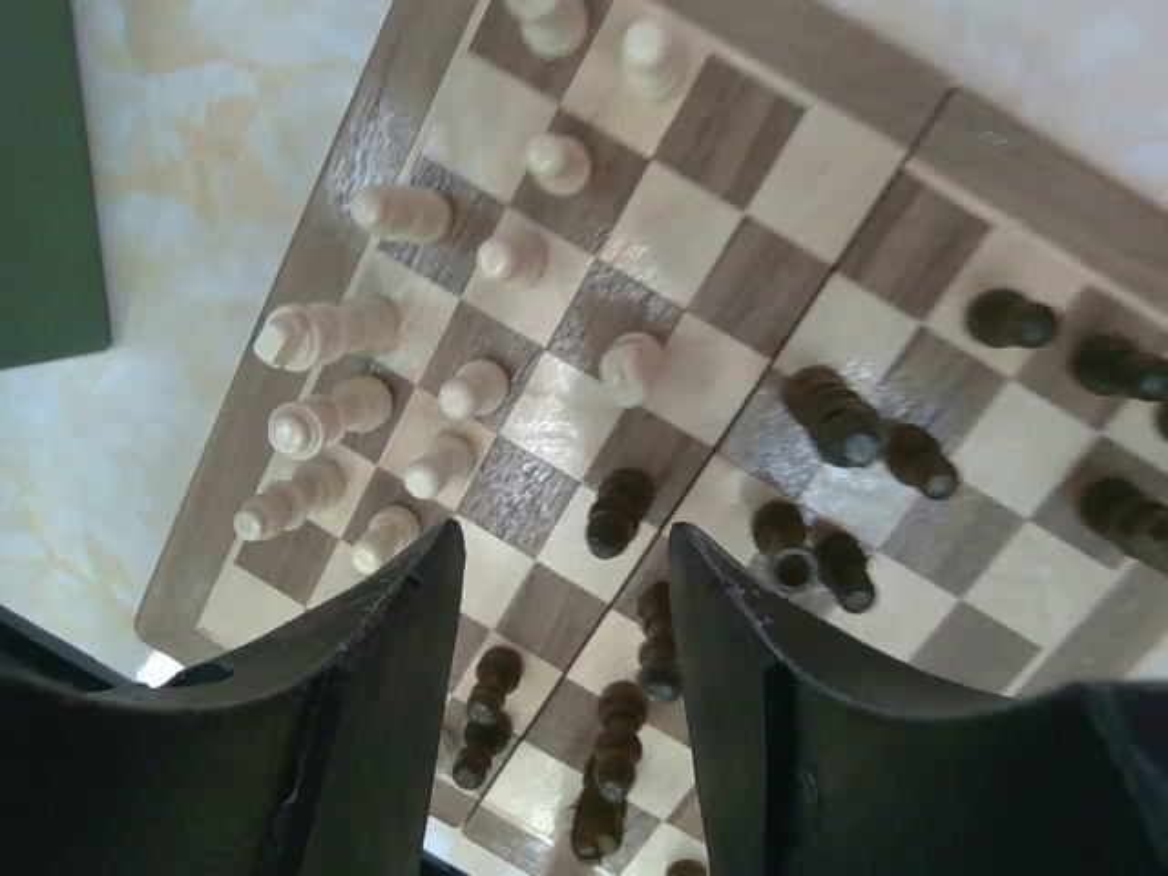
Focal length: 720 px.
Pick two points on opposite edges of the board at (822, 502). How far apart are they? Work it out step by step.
Real size ≈ 28.8 cm
Edge pixels: (281, 272), (1154, 644)
Size in the image = √((1154 − 281)² + (644 − 272)²) = 949 px
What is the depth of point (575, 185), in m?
0.194
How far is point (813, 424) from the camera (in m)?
0.172
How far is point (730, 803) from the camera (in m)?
0.091
